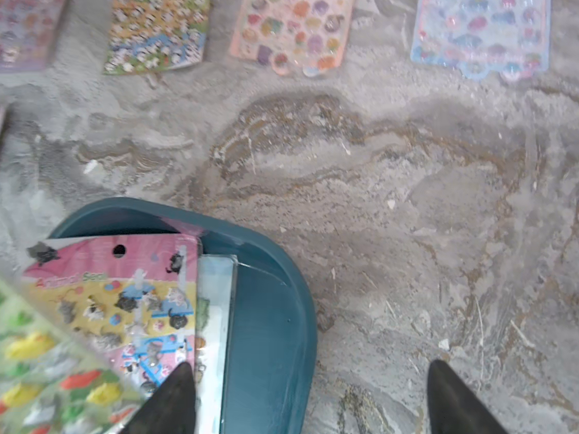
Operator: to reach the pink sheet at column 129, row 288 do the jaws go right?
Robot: No.
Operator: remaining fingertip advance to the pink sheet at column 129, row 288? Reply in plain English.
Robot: Still 104 millimeters.
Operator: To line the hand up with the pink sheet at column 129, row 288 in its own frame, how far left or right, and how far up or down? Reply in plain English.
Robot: The gripper should go 117 millimeters left and 63 millimeters down.
